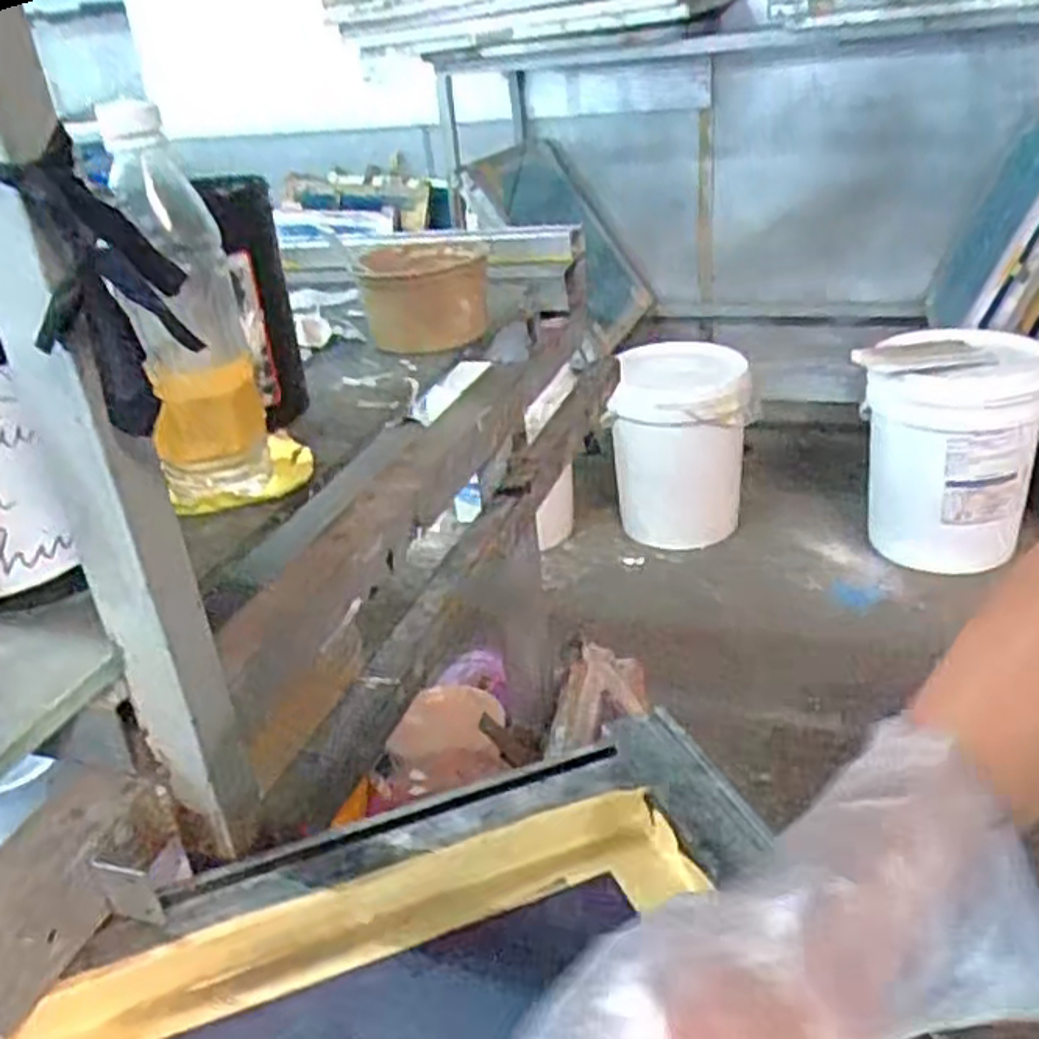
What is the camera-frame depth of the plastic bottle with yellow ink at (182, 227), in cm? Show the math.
Edge pixels: (126, 99), (231, 497)
Real size parallel to the image plane ~ 22.5 cm
Size in the image = sqrt((231 - 126)**2 + (497 - 99)**2) = 412 px
Focal length ~ 960 px
Depth = focal length * real size / size in the image = 960 * 22.5 / 412 = 52.4 cm
